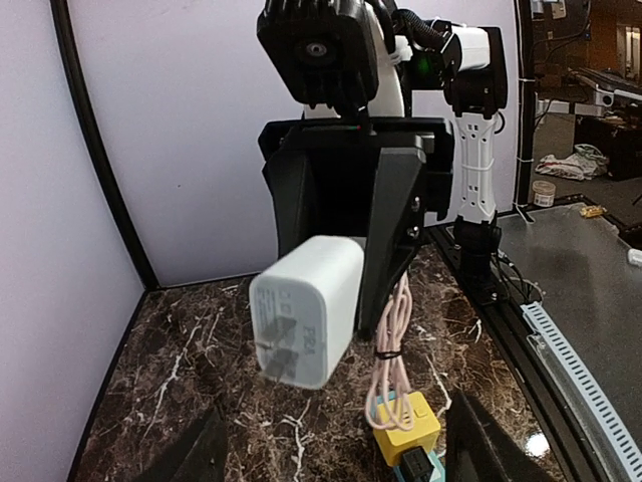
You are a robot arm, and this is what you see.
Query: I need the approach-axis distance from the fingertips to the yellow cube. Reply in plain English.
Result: Depth-wise, along the approach, the yellow cube lies in front of the fingers by 141 millimeters.
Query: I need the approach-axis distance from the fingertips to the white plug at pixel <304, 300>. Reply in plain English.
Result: Depth-wise, along the approach, the white plug at pixel <304, 300> lies in front of the fingers by 23 millimeters.
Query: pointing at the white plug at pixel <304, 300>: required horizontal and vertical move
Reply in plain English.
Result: The lateral and vertical move bringing the gripper in line with the white plug at pixel <304, 300> is 5 millimeters left and 30 millimeters up.
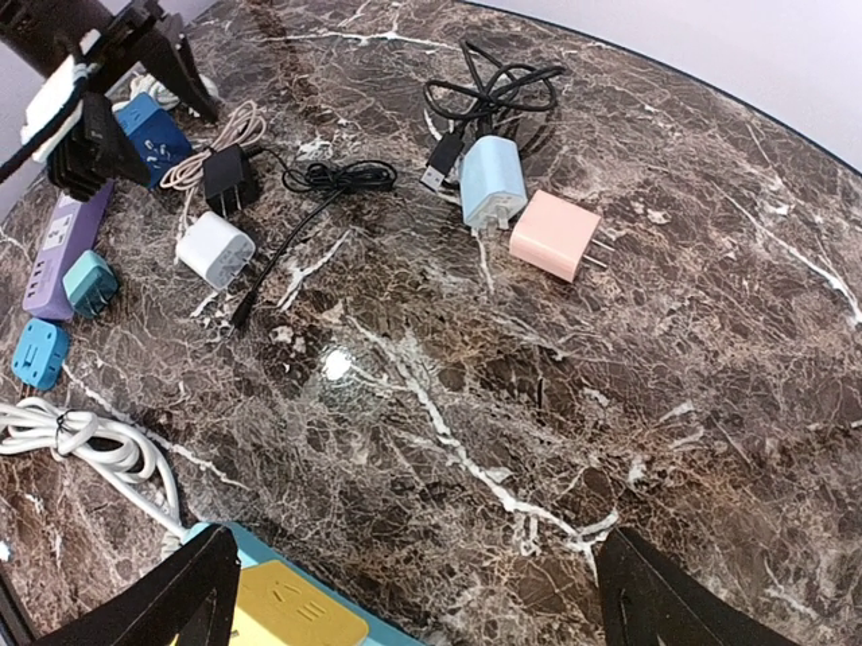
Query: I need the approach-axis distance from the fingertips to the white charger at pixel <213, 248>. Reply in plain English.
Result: Depth-wise, along the approach, the white charger at pixel <213, 248> lies in front of the fingers by 221 millimeters.
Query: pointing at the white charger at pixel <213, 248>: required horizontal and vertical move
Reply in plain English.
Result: The lateral and vertical move bringing the gripper in line with the white charger at pixel <213, 248> is 140 millimeters left and 9 millimeters up.
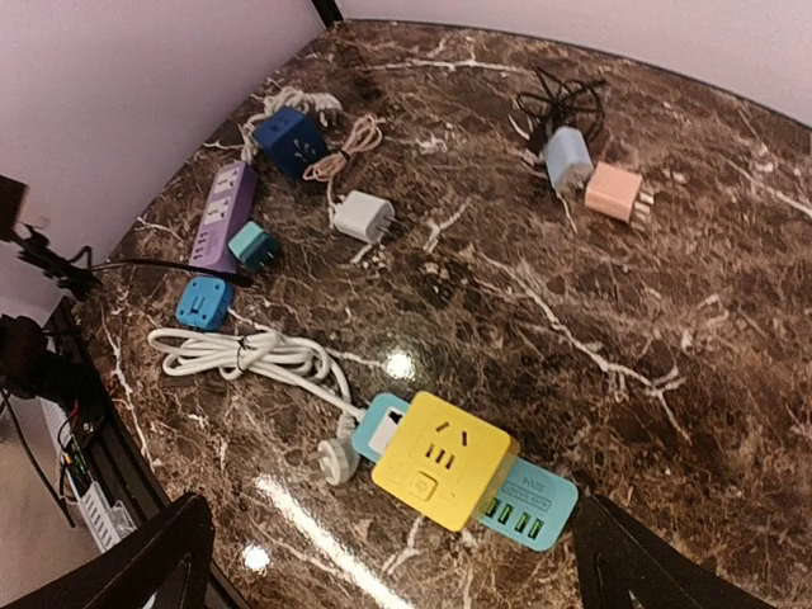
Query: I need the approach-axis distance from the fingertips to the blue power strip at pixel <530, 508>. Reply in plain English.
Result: Depth-wise, along the approach, the blue power strip at pixel <530, 508> lies in front of the fingers by 103 millimeters.
